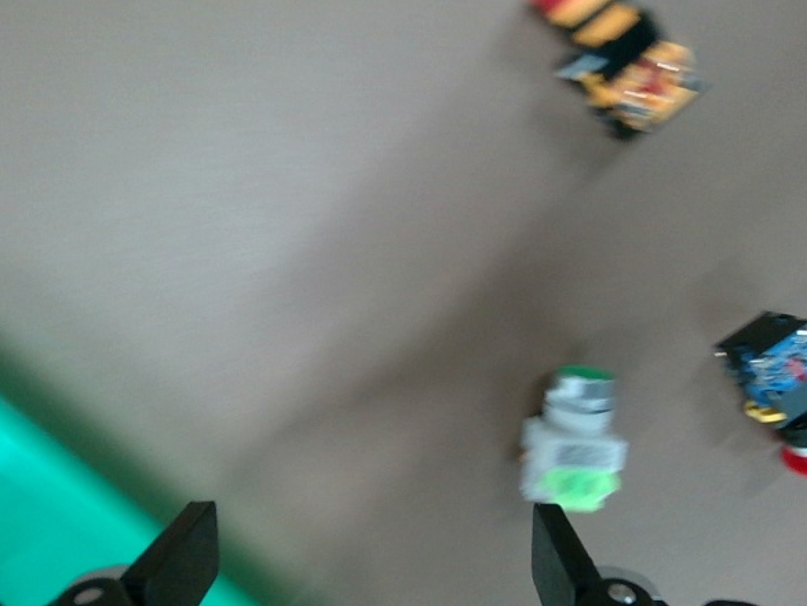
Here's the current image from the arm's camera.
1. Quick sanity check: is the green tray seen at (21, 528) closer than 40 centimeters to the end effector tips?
Yes.
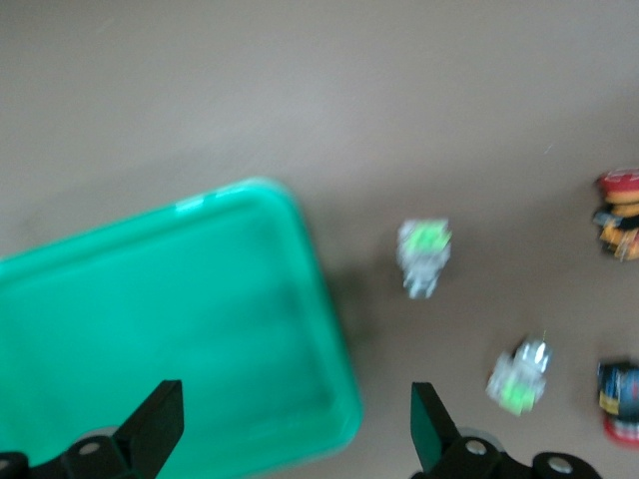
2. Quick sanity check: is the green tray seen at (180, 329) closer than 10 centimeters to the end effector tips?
No.
